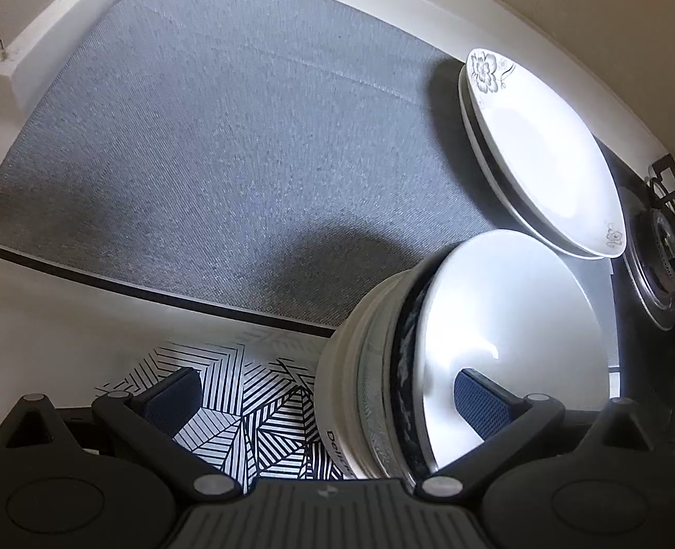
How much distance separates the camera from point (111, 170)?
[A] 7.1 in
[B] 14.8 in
A
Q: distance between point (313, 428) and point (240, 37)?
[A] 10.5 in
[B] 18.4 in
A
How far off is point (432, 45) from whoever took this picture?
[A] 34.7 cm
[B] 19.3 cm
A
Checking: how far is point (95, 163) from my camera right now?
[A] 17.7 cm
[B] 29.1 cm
A
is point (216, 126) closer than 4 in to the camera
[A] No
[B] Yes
A
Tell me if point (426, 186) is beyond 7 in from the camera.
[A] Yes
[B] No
A
